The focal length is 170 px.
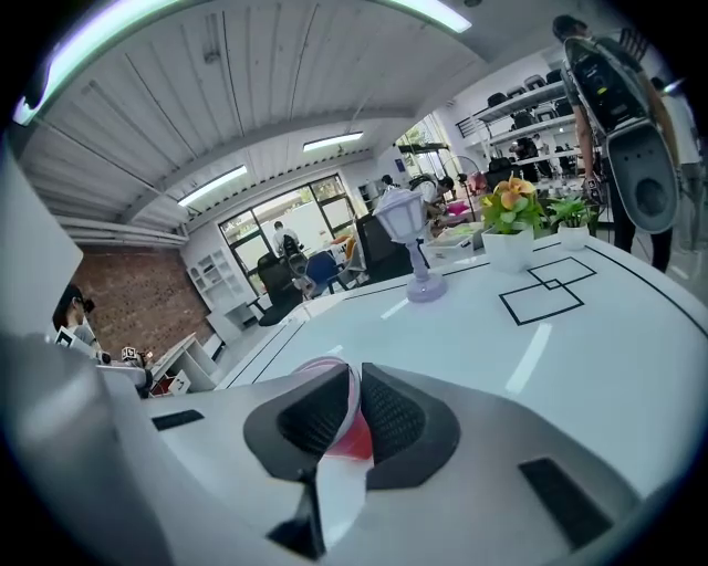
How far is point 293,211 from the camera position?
3917 millimetres

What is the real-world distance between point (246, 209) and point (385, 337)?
459.5 centimetres

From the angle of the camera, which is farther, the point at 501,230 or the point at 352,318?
the point at 352,318

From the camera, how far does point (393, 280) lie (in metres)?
0.396

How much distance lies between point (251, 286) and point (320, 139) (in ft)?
11.539

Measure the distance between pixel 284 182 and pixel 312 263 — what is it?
288.7cm

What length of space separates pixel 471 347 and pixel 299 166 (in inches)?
183.68

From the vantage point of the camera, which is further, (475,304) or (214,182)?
(214,182)

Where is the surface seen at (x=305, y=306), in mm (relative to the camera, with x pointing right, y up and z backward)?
(-151, -72, -504)

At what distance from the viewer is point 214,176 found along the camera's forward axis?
2080 millimetres

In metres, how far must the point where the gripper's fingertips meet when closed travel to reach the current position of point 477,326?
0.168

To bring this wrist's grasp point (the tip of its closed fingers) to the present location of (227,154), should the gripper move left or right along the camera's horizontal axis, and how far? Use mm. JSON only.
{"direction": "left", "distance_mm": 1746}

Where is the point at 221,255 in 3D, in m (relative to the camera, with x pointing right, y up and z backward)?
(-3.022, 0.634, -3.205)

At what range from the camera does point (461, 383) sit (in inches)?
4.97

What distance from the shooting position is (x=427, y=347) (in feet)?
0.605

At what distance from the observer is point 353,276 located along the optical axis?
1.405 metres

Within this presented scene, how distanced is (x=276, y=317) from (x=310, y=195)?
11.672 feet

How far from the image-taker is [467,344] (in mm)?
159

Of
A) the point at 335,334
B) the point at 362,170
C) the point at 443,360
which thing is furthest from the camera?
the point at 362,170

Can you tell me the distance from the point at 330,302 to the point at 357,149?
15.854ft

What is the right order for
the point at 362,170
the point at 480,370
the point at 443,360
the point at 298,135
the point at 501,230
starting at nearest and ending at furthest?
the point at 480,370 → the point at 443,360 → the point at 501,230 → the point at 298,135 → the point at 362,170

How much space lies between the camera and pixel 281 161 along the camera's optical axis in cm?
290.7

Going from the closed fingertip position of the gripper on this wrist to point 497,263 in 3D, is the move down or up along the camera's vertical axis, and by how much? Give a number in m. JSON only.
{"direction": "up", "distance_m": 0.086}

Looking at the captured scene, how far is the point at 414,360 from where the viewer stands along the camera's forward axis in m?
0.176

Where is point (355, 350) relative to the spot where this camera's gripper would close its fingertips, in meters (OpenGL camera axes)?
(0.009, -0.046, -0.129)

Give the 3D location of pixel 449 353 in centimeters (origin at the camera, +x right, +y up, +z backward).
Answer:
(10.5, -7.7, -16.2)

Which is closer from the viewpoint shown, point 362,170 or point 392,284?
point 392,284
